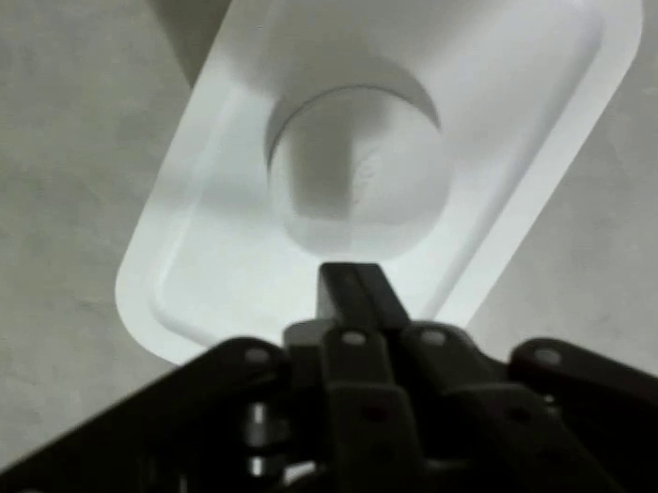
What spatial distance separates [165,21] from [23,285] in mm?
193

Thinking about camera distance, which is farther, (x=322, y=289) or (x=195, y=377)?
(x=322, y=289)

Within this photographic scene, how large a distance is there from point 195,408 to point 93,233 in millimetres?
325

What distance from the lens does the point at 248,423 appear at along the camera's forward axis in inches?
4.68

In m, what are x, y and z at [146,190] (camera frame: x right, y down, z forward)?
(-0.107, -0.033, 0.392)

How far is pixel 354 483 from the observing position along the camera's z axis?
3.31 inches

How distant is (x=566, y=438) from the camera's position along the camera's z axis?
0.098m

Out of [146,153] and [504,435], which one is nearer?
[504,435]

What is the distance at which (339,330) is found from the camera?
0.132m

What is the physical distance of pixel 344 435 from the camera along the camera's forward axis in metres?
0.094

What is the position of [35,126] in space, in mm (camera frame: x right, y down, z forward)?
(-167, -69, 373)

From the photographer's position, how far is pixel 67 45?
35.4 cm

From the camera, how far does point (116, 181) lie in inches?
15.31

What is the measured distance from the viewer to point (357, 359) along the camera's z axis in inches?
4.83

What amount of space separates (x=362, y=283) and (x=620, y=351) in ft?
1.078

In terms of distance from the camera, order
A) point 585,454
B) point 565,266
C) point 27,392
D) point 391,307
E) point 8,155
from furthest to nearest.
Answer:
point 27,392, point 565,266, point 8,155, point 391,307, point 585,454

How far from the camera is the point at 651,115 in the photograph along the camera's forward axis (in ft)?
1.224

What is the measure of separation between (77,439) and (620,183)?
0.356m

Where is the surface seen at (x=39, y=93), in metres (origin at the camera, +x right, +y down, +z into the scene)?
(-0.161, -0.085, 0.365)

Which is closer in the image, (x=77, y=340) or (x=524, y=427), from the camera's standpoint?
(x=524, y=427)

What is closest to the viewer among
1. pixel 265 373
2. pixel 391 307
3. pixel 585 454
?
pixel 585 454

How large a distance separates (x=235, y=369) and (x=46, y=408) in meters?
0.401

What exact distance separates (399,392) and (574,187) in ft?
1.031
